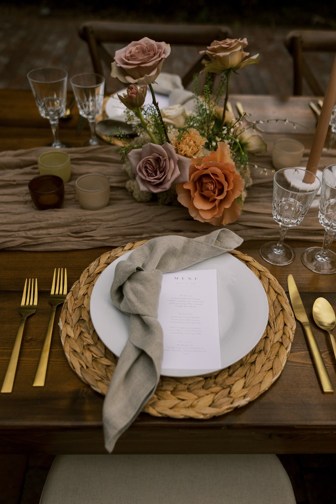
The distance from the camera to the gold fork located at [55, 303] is one hundred two centimetres.
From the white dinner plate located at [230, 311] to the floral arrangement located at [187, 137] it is thirty-three centimetres.
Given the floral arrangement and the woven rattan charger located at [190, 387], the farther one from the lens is the floral arrangement.
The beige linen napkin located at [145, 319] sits ninety-one centimetres from the camera.
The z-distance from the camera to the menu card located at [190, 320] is ninety-six centimetres.
